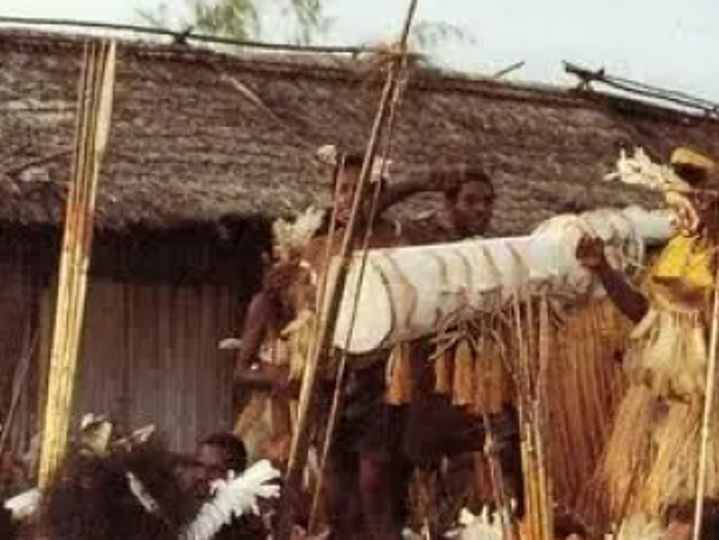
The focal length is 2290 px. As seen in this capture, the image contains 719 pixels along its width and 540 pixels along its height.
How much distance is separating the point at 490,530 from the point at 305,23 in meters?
7.66

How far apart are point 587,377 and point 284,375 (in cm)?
94

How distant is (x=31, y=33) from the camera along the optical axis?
9.05 meters

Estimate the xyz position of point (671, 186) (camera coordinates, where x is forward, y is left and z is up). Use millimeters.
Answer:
(6192, -848, 228)

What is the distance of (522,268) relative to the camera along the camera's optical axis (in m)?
6.23

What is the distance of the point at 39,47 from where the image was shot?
907 cm

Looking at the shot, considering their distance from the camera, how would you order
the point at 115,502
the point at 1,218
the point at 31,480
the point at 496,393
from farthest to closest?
the point at 1,218 > the point at 496,393 > the point at 31,480 > the point at 115,502

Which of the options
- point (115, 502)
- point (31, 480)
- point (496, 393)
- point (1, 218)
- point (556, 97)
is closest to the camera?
point (115, 502)

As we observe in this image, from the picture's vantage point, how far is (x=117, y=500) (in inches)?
168

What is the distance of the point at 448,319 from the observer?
239 inches

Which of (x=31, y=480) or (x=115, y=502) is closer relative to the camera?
(x=115, y=502)

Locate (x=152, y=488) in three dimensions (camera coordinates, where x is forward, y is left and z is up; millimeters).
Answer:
(4305, 388, -409)

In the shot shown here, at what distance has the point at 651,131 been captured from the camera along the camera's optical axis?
396 inches

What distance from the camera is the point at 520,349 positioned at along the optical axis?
6139mm

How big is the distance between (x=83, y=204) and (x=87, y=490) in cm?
59

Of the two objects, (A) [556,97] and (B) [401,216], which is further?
(A) [556,97]

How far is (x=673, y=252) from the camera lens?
6483 millimetres

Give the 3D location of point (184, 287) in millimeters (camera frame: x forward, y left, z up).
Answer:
(8697, 661, -65)

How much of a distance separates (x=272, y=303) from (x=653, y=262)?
1147 millimetres

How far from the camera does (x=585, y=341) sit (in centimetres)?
687

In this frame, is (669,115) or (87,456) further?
(669,115)

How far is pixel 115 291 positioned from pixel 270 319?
5.95 ft

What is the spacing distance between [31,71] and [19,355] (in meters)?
1.41
